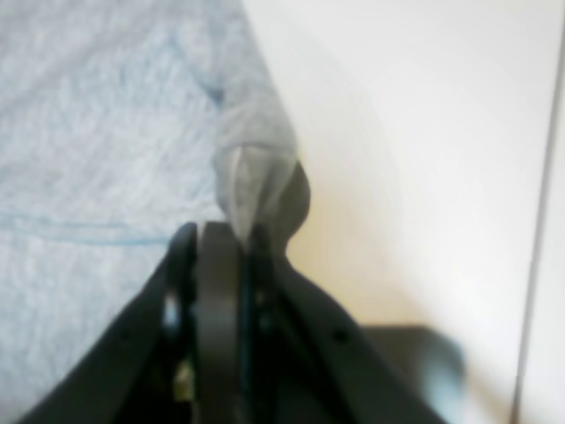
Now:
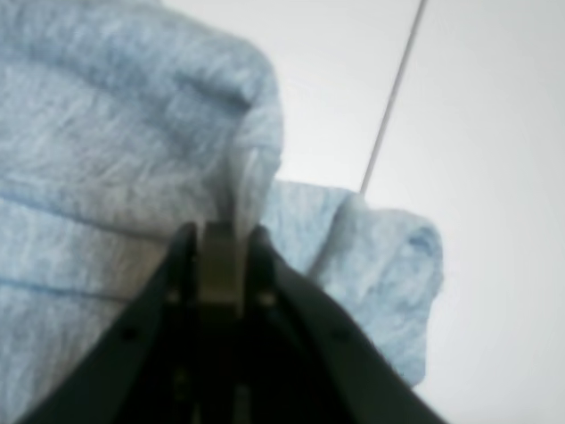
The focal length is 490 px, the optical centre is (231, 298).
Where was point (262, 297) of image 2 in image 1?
on the gripper
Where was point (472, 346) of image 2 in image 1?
out of view
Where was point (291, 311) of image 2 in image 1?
on the gripper
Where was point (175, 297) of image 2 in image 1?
on the gripper
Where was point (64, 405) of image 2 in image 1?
on the gripper
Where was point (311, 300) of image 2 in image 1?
on the gripper
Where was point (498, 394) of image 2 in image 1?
out of view
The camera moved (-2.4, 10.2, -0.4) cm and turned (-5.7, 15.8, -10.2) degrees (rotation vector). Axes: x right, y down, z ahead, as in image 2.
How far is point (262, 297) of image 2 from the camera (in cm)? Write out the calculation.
Match in image 1: it moves with the camera, so can't triangulate
Estimated depth ~ 9.3 cm
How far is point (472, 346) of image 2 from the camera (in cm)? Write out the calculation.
Match in image 1: out of view, so can't triangulate
Estimated depth ~ 13.8 cm
